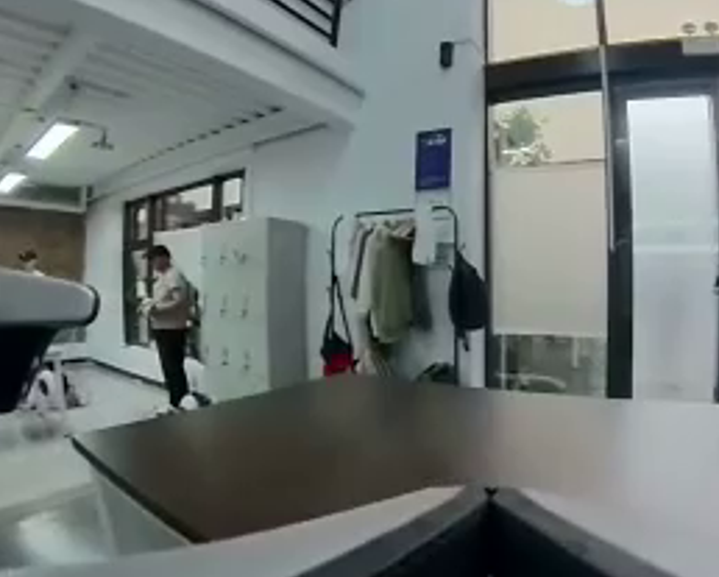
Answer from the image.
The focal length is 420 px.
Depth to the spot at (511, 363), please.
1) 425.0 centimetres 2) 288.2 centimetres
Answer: 2)
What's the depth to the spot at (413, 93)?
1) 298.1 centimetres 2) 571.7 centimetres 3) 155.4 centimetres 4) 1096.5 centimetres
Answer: 1)
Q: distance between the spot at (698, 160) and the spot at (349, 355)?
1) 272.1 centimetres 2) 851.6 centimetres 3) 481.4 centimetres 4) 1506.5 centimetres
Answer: 1)
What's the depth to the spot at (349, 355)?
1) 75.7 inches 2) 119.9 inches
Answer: 2)
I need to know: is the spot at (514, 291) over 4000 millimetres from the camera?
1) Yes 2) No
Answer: 2)
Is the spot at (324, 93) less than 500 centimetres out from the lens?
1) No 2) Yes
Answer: 2)
